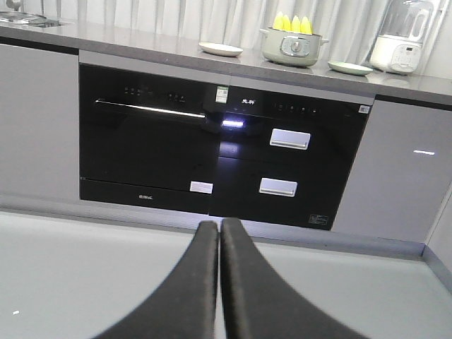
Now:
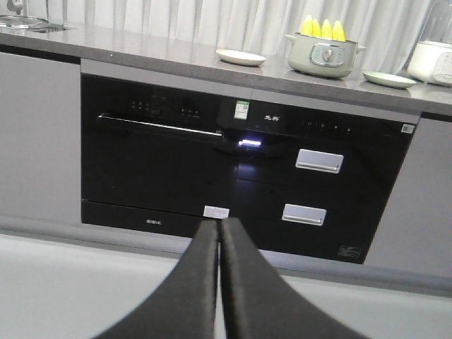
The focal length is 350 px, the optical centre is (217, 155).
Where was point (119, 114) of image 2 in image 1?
[113, 99]
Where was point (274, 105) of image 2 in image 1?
[249, 90]
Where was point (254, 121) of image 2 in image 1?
[233, 104]
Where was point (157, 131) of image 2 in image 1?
[148, 113]
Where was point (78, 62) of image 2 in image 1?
[76, 53]
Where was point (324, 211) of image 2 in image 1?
[295, 184]
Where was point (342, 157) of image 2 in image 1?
[309, 135]
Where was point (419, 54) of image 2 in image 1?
[379, 46]
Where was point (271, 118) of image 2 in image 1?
[247, 101]
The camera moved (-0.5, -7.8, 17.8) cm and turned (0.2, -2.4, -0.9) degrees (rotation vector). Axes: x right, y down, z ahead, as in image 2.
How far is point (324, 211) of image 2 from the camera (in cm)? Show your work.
Same point in image 1: (295, 184)
Lens distortion: small
With the camera's turn undone = (295, 184) rotated by (-0.2, 2.4, 0.9) degrees = (310, 187)
Parallax in y = 187 - 211 = -24 px
Pixels from centre = 187 - 155 = 32 px
Depth = (focal length * move down - pixels from centre * move ahead) / parallax = (350 * (-7.8) - 32 * 17.8) / (-24) = (-2730 - 569.6) / (-24) = -3299.6 / (-24) = 137.5 cm
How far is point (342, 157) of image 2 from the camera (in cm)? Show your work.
Same point in image 1: (309, 135)
Lens distortion: small
With the camera's turn undone = (309, 135) rotated by (-0.2, 2.4, 0.9) degrees = (325, 138)
Parallax in y = 138 - 157 = -19 px
Pixels from centre = 138 - 155 = -17 px
Depth = (focal length * move down - pixels from centre * move ahead) / parallax = (350 * (-7.8) - (-17) * 17.8) / (-19) = (-2730 - (-302.6)) / (-19) = -2427.4 / (-19) = 127.8 cm
